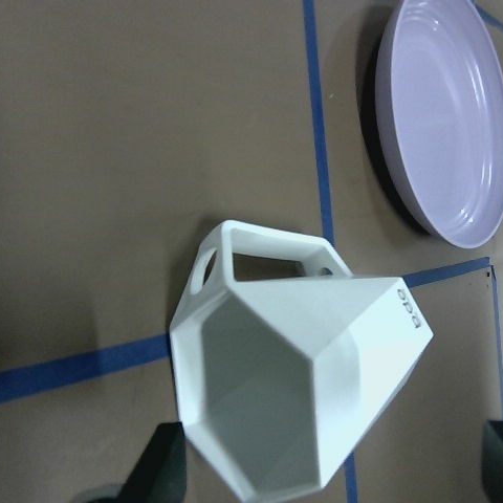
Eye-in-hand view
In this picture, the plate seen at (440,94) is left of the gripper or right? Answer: right
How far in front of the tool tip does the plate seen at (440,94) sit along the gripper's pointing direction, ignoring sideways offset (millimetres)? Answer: 244mm
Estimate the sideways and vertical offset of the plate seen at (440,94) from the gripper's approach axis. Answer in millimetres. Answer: right by 101mm / up by 159mm
